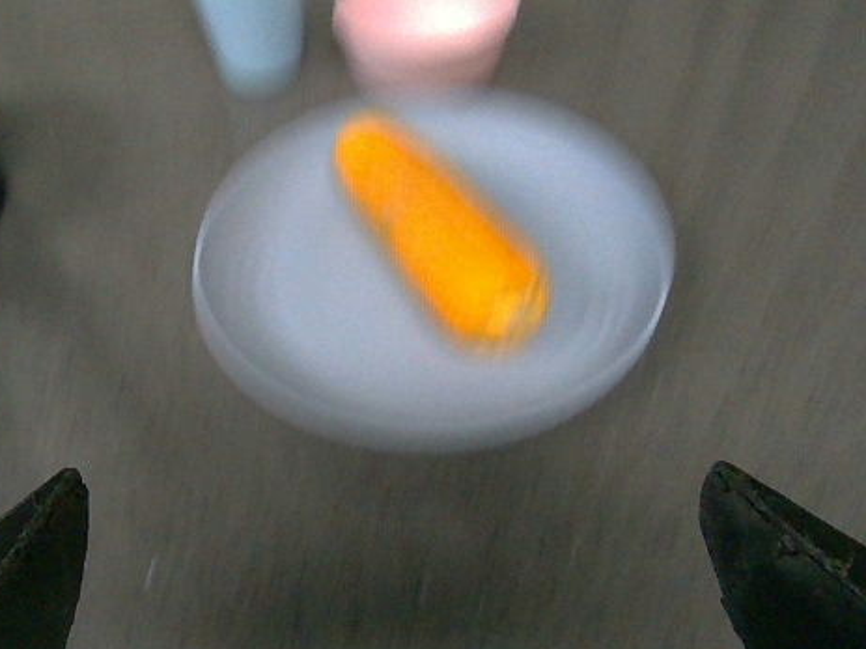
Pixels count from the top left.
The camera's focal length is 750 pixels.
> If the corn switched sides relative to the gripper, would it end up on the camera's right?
No.
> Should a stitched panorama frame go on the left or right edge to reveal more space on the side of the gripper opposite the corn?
Left.
